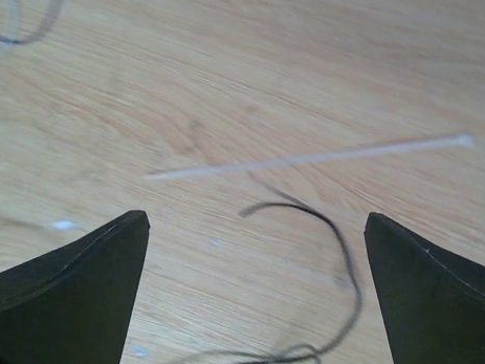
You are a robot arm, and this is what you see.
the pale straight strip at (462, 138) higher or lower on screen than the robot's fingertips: higher
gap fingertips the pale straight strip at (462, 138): 9.1 in
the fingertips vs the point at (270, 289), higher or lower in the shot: higher
